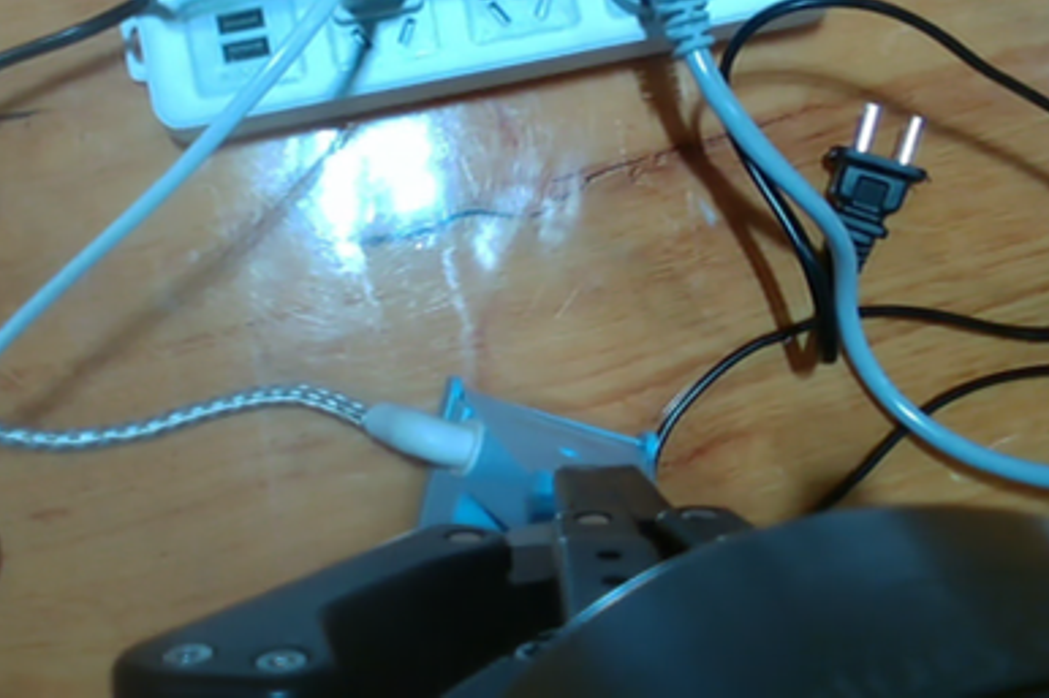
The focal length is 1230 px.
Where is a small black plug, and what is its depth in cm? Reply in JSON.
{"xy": [873, 180], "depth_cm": 37.7}
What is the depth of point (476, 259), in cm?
39.3
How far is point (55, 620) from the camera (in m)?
0.38
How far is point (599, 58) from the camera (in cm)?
38.4
